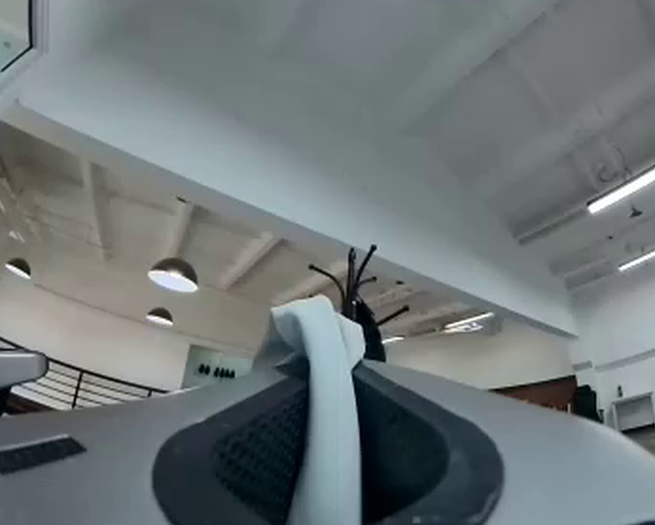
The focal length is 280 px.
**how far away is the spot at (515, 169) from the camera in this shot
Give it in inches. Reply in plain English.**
From the lens, the spot at (515, 169) is about 114.2 in away.

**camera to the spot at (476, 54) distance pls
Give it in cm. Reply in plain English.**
The range from the camera to the spot at (476, 54) is 181.4 cm.

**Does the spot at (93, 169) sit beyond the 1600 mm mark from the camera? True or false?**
true

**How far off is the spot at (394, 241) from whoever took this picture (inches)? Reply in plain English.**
The depth of the spot at (394, 241) is 83.5 in.

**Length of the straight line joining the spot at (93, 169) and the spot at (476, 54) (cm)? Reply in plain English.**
From the spot at (93, 169) to the spot at (476, 54) it is 449.0 cm.

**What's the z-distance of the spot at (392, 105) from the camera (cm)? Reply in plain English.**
Measured from the camera, the spot at (392, 105) is 243.2 cm away.

